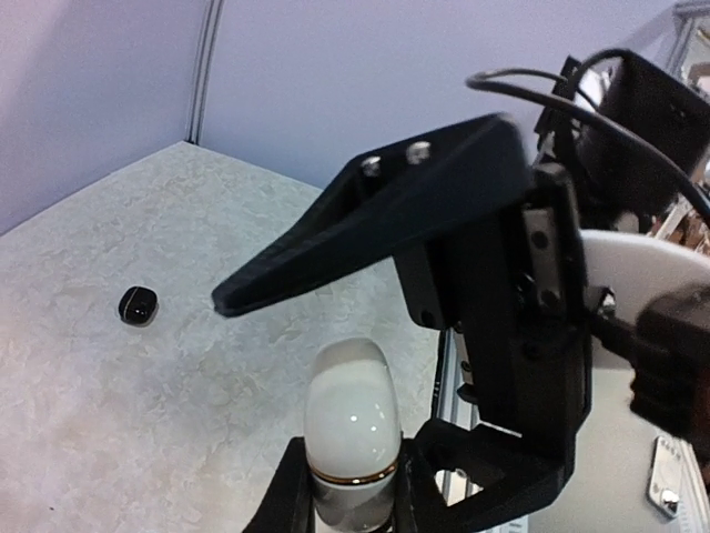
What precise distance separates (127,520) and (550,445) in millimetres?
338

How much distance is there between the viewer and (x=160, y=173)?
0.715m

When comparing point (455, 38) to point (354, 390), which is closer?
point (354, 390)

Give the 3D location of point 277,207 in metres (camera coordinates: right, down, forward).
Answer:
(-0.147, -0.109, 0.738)

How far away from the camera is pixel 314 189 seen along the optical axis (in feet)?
2.786

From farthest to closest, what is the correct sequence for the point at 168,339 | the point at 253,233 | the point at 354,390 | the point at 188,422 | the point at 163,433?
the point at 253,233
the point at 168,339
the point at 188,422
the point at 163,433
the point at 354,390

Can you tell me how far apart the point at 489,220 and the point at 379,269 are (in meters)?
0.550

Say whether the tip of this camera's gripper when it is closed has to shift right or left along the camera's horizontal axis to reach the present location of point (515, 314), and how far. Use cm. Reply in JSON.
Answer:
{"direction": "right", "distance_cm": 5.5}

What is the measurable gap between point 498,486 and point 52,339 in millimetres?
473

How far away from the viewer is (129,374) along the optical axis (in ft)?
1.171

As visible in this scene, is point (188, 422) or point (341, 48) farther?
point (341, 48)

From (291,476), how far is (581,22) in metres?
0.881

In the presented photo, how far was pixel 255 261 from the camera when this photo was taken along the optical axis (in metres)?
0.086

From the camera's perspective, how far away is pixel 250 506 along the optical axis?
29.1 cm

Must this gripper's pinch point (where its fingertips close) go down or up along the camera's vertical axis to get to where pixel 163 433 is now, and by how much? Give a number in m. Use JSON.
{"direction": "down", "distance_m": 0.119}

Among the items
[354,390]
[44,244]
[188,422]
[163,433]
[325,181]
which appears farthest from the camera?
[325,181]

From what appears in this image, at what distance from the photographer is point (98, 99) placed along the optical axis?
559 millimetres

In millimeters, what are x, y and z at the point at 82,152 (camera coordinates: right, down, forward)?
(-516, -209, 578)

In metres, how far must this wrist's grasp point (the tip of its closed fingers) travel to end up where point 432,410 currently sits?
0.393

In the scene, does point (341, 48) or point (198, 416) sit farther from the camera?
point (341, 48)

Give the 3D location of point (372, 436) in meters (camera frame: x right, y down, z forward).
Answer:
(0.004, 0.037, 0.073)

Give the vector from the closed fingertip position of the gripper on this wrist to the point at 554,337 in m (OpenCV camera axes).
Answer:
(0.064, -0.029, 0.014)

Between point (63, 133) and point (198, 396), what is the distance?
0.529 meters

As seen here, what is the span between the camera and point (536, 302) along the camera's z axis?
0.385ft

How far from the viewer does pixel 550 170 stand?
0.102 metres

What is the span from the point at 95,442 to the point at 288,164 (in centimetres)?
76.5

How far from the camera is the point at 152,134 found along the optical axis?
771mm
